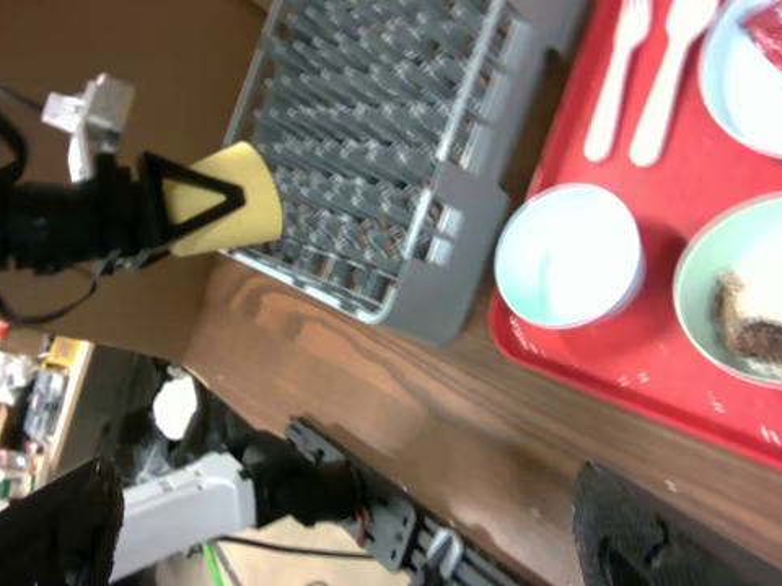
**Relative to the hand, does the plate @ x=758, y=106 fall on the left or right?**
right

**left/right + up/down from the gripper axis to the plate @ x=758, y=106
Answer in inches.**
right: 11.8 / up: 1.4

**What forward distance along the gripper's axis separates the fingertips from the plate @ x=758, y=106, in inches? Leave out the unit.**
13.1

